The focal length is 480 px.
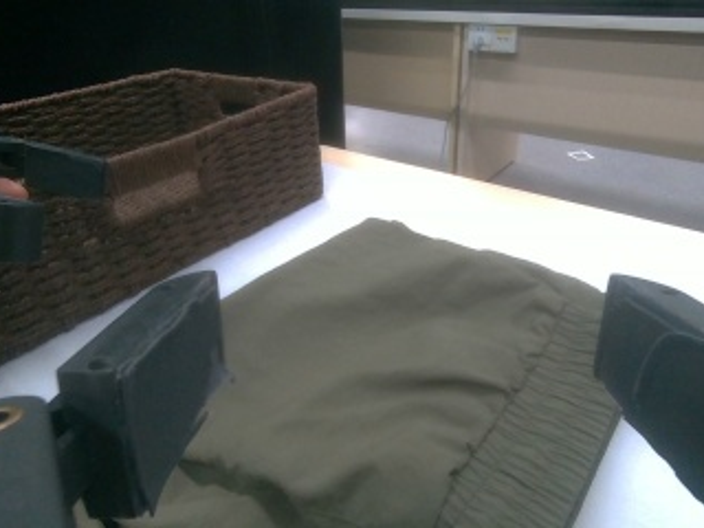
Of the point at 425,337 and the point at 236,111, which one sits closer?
the point at 425,337

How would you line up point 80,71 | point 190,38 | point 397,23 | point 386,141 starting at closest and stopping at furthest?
point 80,71 < point 190,38 < point 397,23 < point 386,141

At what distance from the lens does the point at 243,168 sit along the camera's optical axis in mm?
451

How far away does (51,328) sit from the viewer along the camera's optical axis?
0.36m

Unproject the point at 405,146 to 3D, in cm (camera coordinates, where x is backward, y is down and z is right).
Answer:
(-260.8, -64.3, 29.6)

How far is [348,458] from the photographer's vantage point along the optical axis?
21.9 cm

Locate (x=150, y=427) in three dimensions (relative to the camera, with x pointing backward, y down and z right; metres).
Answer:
(-0.070, 0.024, -0.029)

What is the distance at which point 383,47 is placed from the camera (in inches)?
72.87

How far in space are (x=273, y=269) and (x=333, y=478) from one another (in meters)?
0.21

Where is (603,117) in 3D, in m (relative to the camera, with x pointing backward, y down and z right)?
(-1.484, -0.463, 0.797)

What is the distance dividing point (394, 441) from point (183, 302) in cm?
16.5

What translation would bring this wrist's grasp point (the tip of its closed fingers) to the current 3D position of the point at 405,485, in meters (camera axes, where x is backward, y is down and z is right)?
(-0.089, 0.087, 0.011)

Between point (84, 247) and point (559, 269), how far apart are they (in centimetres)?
37.9

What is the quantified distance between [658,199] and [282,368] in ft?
6.93

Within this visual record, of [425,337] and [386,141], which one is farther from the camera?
[386,141]

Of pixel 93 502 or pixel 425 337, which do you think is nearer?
pixel 93 502

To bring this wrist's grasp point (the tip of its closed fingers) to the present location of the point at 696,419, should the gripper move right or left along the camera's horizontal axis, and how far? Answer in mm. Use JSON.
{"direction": "right", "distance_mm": 40}

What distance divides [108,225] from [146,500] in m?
0.35

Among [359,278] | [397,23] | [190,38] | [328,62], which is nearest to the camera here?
[359,278]

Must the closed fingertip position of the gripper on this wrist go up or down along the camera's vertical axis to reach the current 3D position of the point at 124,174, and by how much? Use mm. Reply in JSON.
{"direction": "up", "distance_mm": 74}

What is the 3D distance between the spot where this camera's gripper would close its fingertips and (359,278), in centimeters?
25.9

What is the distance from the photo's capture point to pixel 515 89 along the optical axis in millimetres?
1615

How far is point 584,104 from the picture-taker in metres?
1.50

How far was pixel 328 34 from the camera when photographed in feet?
4.61

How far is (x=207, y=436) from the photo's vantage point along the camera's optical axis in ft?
0.84

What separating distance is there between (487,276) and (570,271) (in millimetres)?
97

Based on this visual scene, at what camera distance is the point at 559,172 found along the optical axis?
219.9 cm
